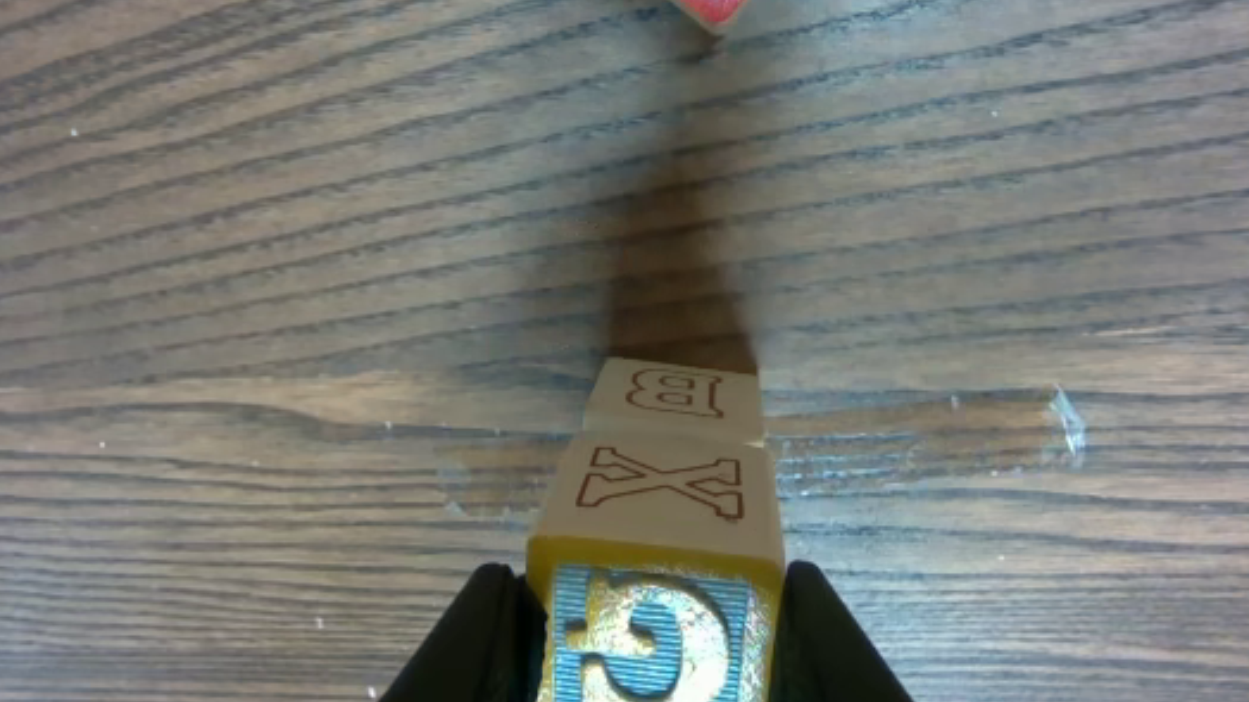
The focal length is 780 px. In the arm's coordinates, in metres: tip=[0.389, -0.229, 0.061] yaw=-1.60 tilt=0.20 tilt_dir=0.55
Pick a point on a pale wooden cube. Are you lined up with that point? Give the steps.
Pale wooden cube: at (653, 396)
Going straight down, the gripper lands at: (618, 610)
Gap right in the picture ≈ 0.001 m
Gap up in the picture ≈ 0.010 m
Picture right, in the arm's axes = (cos(yaw), sin(yaw)) = (cos(-1.60), sin(-1.60)) = (-0.029, -1.000)
Picture up, in the arm's axes = (-sin(yaw), cos(yaw)) = (1.000, -0.029)
Move = gap right × picture right + gap up × picture up = 0.001 × (-0.029, -1.000) + 0.010 × (1.000, -0.029) = (0.010, -0.001) m
Goal = tip + move = (0.389, -0.229) + (0.010, -0.001) = (0.399, -0.230) m
Distance to move = √(0.010² + (-0.001)²) = 0.010 m
Lined up (within 0.02 m)? 0.010 < 0.02, so yes
